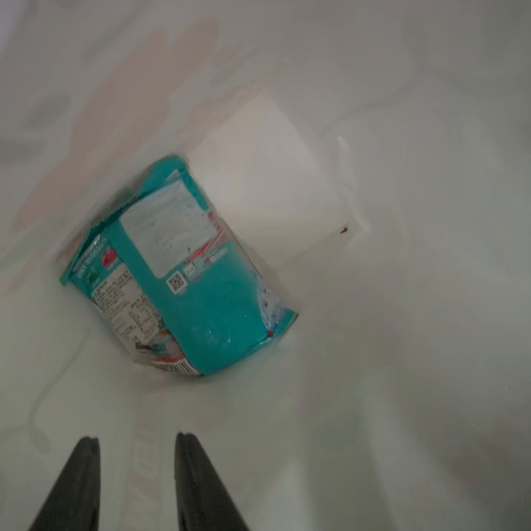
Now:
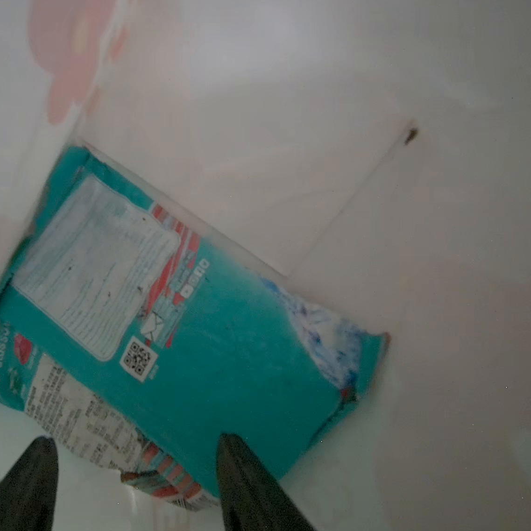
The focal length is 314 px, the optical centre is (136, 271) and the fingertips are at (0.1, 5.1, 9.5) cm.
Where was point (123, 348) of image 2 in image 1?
[170, 274]
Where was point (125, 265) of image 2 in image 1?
[184, 234]
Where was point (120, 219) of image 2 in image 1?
[189, 210]
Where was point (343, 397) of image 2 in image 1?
[267, 334]
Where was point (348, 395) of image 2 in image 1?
[270, 334]
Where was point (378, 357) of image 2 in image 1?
[290, 322]
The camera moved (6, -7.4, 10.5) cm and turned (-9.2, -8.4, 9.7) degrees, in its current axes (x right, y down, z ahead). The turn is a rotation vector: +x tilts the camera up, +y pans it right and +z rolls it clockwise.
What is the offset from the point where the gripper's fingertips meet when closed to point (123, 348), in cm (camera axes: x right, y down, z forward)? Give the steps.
In image 1: (170, 274)
Lens distortion: small
With the camera's turn undone = (170, 274) rotated by (9.2, 8.4, -9.7) degrees = (214, 213)
Disparity in y = 213 - 348 = -135 px
Pixels from centre = 213 - 271 = -58 px
Depth = (focal length × move down - pixels from centre × move ahead) / disparity = (314 × (-7.4) - (-58) × 10.5) / (-135) = (-2323.6 - (-609)) / (-135) = -1714.6 / (-135) = 12.7 cm
Right of the camera ≈ -0.5 cm
Down from the camera ≈ 2.9 cm
Offset = (right, down, depth) - fingertips = (-0.5, 2.9, 12.7) - (0.1, 5.1, 9.5) = (-0.6, -2.2, 3.2) cm
Is that point where the fingertips would close? no
